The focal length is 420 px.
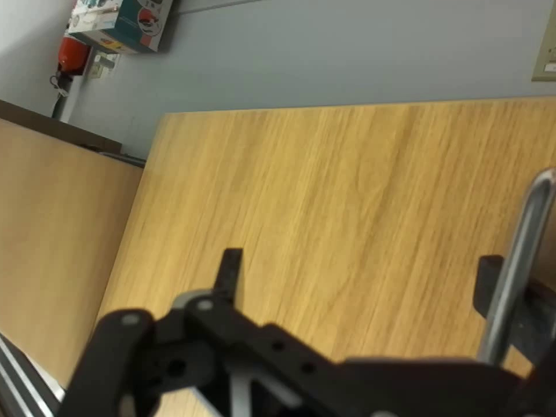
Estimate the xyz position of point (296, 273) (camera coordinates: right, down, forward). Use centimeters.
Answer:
(1.4, 4.9, 32.2)

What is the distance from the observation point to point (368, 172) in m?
0.301

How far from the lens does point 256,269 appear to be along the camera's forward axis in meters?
0.348

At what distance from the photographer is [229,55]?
3.315 feet

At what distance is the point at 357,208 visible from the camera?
30.0 centimetres

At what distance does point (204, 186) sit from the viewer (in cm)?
41.3

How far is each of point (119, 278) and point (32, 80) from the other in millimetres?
1403

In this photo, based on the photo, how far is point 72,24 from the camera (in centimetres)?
124.4

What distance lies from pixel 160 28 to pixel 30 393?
3.116 ft

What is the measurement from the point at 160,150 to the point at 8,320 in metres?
0.228

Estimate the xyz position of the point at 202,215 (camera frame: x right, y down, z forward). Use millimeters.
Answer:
(-73, 6, 407)

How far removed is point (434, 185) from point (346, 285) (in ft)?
0.288

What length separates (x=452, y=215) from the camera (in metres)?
0.254

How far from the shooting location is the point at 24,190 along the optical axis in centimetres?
39.9

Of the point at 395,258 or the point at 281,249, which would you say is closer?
the point at 395,258

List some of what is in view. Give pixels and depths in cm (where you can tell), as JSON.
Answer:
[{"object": "wood-grain cabinet door", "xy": [353, 185], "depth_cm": 30.6}, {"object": "bent metal bar handle", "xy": [520, 261]}]

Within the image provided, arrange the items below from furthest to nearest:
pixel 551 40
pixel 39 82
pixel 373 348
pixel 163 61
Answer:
pixel 39 82 > pixel 163 61 > pixel 551 40 > pixel 373 348
